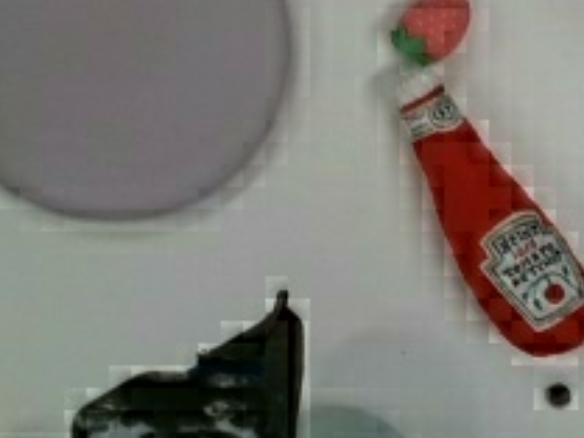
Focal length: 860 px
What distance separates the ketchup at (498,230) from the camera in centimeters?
50.7 centimetres.
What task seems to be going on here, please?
Possibly picking up or sorting tabletop items
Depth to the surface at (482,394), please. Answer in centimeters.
53.8 centimetres.
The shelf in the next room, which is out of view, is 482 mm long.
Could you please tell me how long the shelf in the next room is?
The shelf in the next room is 482 mm long.
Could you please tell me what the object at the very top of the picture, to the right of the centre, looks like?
It looks like a red strawberry with green leaves.
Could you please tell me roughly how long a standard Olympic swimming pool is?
50 metres
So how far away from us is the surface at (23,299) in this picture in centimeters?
53.8 centimetres.
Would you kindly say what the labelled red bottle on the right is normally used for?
It is normally used for holding and serving tomato ketchup.
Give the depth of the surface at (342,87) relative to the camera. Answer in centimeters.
53.3 centimetres.
